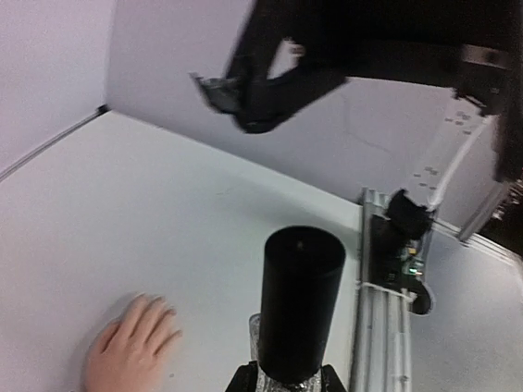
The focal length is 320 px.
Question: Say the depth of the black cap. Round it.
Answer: 2 inches.

